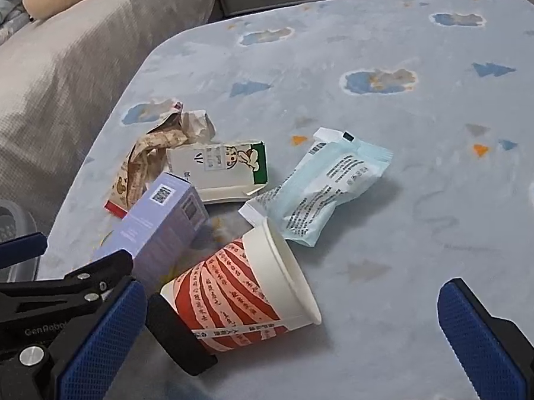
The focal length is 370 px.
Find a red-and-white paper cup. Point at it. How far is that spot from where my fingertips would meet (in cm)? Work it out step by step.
Where the fingertips would meet: at (296, 279), depth: about 12.9 cm
Red-and-white paper cup: at (251, 294), depth: about 18.4 cm
Forward = object depth - fingertip depth = 18.4 - 12.9 = 5.5 cm
Right of the fingertips: about -2.3 cm
Down from the fingertips: about 2.4 cm
Straight-line distance = sqrt(forward^2 + right^2 + down^2) = sqrt(5.5^2 + (-2.3)^2 + 2.4^2) = 6.4 cm
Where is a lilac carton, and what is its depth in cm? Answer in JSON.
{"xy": [162, 224], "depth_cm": 22.2}
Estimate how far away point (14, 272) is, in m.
0.273
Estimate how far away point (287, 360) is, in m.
0.210
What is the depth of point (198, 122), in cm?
34.0
